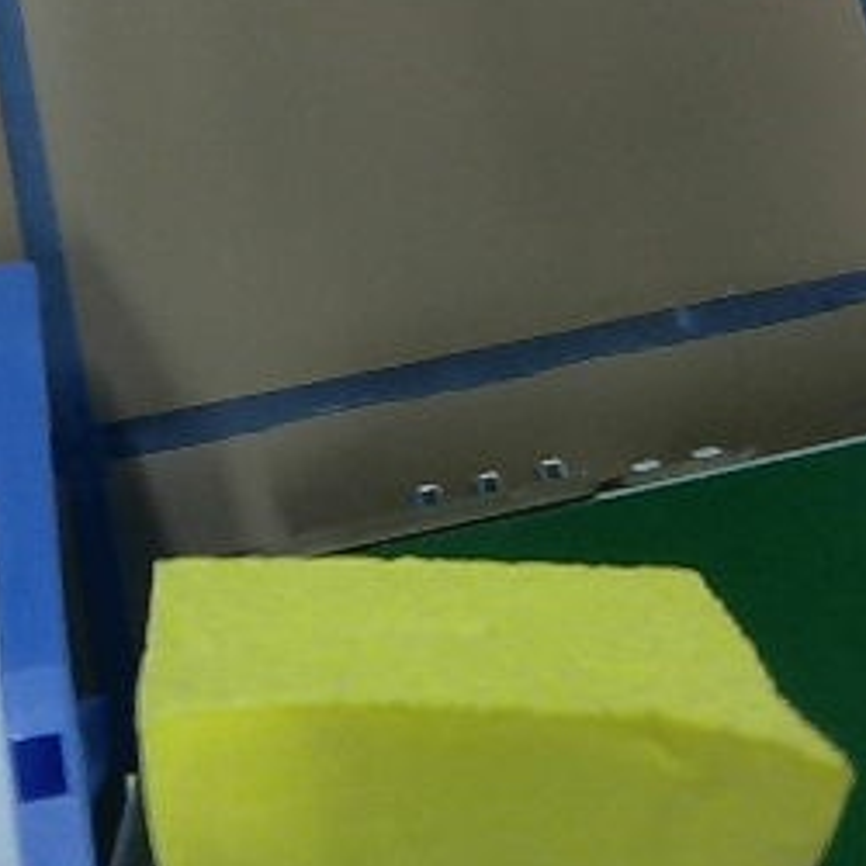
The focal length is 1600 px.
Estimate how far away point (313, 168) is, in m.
0.437
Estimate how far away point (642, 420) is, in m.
0.430
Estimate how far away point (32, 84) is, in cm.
43.5
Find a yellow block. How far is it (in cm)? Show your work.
Location: (486, 805)
Edges: (154, 838), (829, 838)
Apparent size = 829 − 154 = 675 px
Actual size ≈ 5.1 cm
Depth = focal length × actual size ÷ apparent size = 1600 × 5.1 ÷ 675 = 12.1 cm
